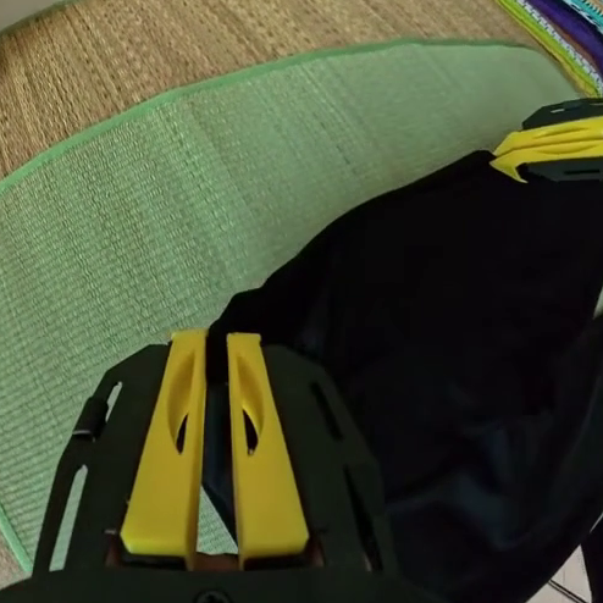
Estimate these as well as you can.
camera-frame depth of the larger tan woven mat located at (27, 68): 265mm.
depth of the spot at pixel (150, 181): 272mm.
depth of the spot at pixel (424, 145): 356mm.
